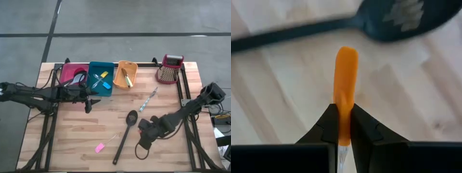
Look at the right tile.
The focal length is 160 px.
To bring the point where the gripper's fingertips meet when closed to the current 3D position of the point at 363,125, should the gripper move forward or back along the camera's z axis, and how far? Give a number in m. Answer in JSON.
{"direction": "back", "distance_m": 0.036}

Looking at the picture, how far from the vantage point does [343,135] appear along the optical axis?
0.093m

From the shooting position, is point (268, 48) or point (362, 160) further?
point (268, 48)

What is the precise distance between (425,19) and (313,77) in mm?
140

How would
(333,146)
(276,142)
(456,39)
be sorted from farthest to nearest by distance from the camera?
(276,142), (456,39), (333,146)

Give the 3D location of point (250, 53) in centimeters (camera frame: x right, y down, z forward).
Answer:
(-13.4, -4.6, 20.5)

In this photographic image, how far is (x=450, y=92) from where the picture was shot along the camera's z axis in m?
0.191

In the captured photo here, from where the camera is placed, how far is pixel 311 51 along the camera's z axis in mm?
199

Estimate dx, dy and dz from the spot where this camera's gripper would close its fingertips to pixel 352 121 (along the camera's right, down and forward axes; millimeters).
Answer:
(4, 1, -25)

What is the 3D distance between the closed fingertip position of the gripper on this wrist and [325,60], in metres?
0.106

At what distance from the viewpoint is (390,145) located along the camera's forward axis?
46 mm

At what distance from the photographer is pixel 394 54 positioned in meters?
0.193

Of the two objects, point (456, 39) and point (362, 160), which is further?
point (456, 39)

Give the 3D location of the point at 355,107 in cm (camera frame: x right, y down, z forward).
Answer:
(0.5, 1.3, 9.8)

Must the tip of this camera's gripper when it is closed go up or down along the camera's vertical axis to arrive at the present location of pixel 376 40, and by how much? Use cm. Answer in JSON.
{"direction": "up", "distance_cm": 7.0}

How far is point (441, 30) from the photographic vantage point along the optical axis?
18.8 centimetres

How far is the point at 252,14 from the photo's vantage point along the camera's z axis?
0.660 ft

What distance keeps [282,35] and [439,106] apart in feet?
0.676

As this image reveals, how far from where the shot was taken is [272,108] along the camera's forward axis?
0.207m

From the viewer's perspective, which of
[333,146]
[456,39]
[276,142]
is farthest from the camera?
[276,142]

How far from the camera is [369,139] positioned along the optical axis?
6.3 centimetres

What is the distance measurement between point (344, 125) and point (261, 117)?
16.7 centimetres

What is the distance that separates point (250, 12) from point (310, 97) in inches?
5.66

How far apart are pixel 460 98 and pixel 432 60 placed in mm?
53

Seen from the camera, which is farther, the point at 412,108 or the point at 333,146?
the point at 412,108

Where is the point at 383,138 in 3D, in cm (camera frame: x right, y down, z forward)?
(1.4, 2.0, 6.3)

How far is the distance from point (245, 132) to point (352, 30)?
206 mm
